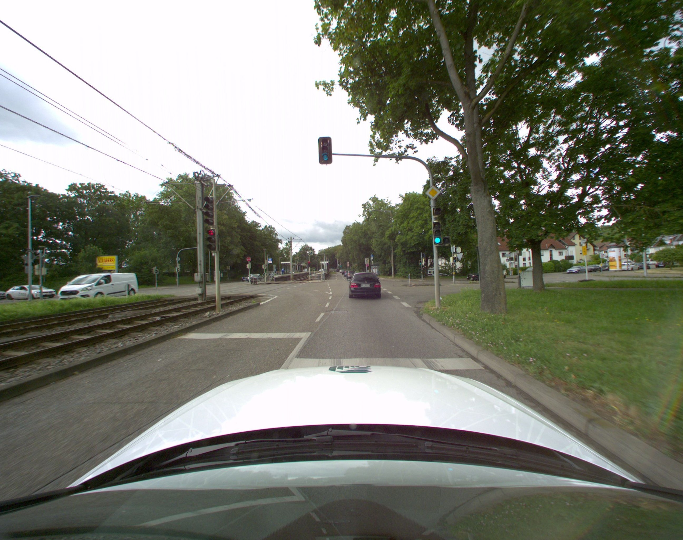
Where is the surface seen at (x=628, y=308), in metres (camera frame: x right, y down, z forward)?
(7.69, 1.07, 6.96)

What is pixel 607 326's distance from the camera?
201 inches

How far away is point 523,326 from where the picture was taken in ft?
17.5

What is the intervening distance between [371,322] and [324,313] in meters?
2.29

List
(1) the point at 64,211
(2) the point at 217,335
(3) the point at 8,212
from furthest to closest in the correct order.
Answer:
(3) the point at 8,212, (1) the point at 64,211, (2) the point at 217,335

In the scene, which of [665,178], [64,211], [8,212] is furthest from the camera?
[8,212]

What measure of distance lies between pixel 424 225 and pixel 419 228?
2.18 m

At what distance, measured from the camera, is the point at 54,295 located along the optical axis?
2685cm

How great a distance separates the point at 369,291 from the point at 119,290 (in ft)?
62.3

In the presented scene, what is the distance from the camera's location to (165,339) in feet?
19.6

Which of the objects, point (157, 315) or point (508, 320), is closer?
point (508, 320)

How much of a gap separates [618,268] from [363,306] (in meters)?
52.4

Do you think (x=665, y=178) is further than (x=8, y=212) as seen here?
No

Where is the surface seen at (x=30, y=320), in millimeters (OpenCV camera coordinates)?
(-11644, 1878, 9419)

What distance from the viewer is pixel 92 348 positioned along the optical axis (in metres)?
5.50

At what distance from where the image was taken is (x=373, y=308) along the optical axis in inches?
410

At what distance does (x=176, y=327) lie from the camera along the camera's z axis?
730cm

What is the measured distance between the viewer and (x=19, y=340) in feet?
20.9

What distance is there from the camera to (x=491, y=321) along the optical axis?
19.2ft

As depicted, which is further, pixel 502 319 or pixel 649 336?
pixel 502 319

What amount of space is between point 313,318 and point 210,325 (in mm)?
3046

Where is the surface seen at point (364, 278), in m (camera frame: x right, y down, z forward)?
(0.91, 0.53, 13.13)

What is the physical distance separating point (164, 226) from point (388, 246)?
39.3 metres
